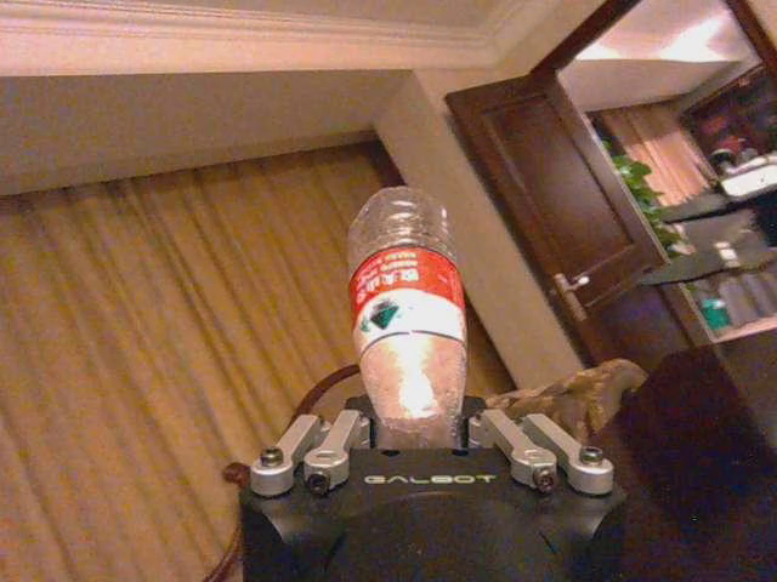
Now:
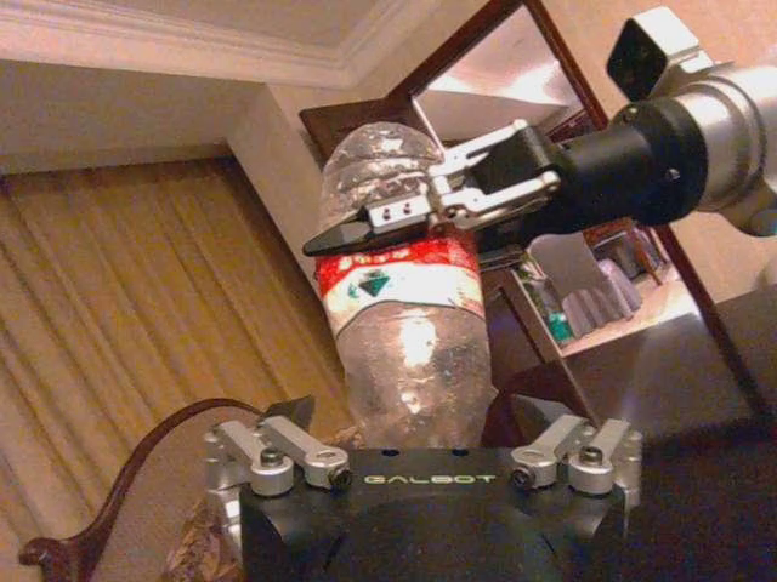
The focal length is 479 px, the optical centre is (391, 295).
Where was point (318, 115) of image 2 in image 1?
[463, 97]
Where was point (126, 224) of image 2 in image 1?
[288, 207]
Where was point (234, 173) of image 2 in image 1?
[378, 157]
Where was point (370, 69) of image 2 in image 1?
[513, 45]
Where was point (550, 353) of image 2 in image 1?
[701, 339]
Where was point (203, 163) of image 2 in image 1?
[350, 148]
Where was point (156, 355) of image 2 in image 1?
[312, 323]
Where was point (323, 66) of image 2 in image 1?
[465, 46]
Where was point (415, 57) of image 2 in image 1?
[562, 29]
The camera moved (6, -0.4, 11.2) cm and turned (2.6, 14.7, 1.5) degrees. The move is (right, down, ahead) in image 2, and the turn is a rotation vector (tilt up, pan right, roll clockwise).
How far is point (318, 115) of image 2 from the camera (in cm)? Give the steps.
In image 1: (463, 97)
Lens distortion: small
With the camera's turn undone = (463, 97) rotated by (-2.6, -14.7, -1.5) degrees = (334, 123)
Shift in x = 334 - 318 = 16 px
Pixels from centre = 334 - 391 = -57 px
Depth = (focal length * move right - pixels from centre * move ahead) / shift = (479 * 6 - (-57) * 11.2) / 16 = (2874 - (-638.4)) / 16 = 3512.4 / 16 = 219.5 cm
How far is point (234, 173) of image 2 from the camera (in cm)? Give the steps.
In image 1: (378, 157)
Lens distortion: small
With the camera's turn undone = (378, 157) rotated by (-2.6, -14.7, -1.5) degrees = (249, 177)
Shift in x = 249 - 234 = 15 px
Pixels from centre = 249 - 391 = -142 px
Depth = (focal length * move right - pixels from centre * move ahead) / shift = (479 * 6 - (-142) * 11.2) / 15 = (2874 - (-1590.4)) / 15 = 4464.4 / 15 = 297.6 cm
